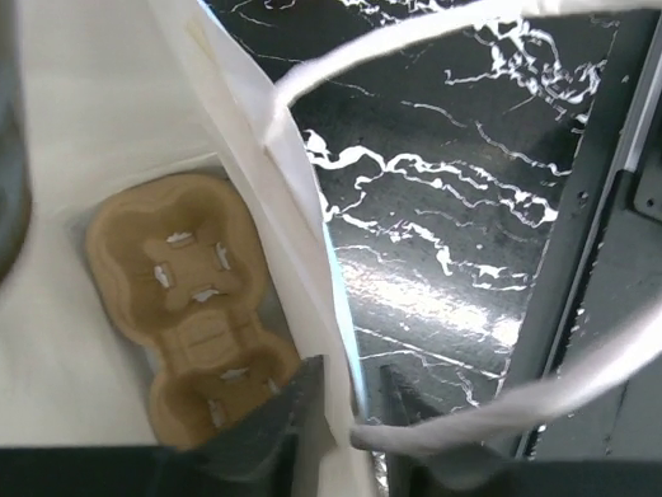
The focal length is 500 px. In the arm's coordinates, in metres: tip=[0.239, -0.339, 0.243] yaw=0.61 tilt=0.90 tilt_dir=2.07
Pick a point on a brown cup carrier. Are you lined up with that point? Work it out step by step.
Brown cup carrier: pixel (200, 328)
Where the gripper would land, going straight down: (316, 341)
Offset right in the picture ≈ -0.079 m
Offset up in the picture ≈ 0.010 m
Picture right, in the arm's axes = (cos(yaw), sin(yaw)) = (cos(0.61), sin(0.61)) = (0.820, 0.573)
Picture up, in the arm's axes = (-sin(yaw), cos(yaw)) = (-0.573, 0.820)
Move = offset right × picture right + offset up × picture up = -0.079 × (0.820, 0.573) + 0.010 × (-0.573, 0.820) = (-0.071, -0.037) m
Target = tip + move = (0.239, -0.339) + (-0.071, -0.037) = (0.168, -0.376) m
Length of the move = √((-0.071)² + (-0.037)²) = 0.080 m
Lined up (within 0.02 m)? 0.080 ≥ 0.02, so no
